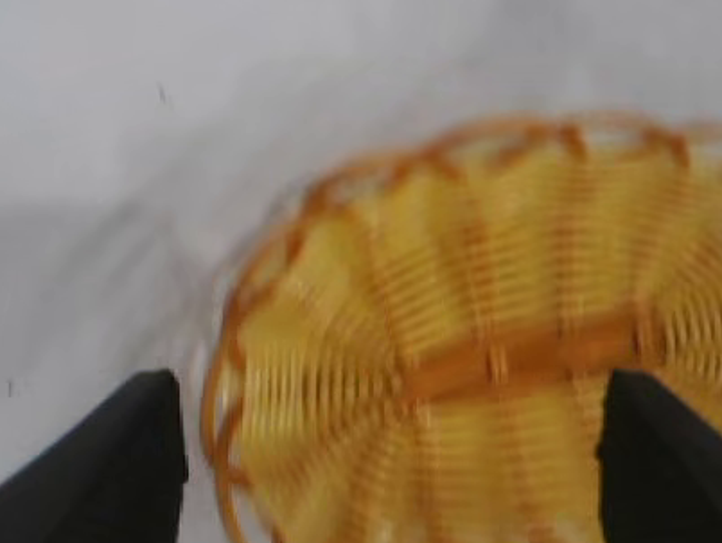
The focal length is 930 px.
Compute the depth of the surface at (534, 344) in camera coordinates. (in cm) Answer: Estimated at 23.3cm.
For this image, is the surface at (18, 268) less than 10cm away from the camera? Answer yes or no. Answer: no
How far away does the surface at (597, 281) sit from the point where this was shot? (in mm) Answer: The surface at (597, 281) sits about 236mm away.
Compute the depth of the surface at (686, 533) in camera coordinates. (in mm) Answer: About 95mm.
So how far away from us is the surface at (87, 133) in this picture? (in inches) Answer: 10.0in, roughly.
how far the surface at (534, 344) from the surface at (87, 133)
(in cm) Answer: 13.2cm
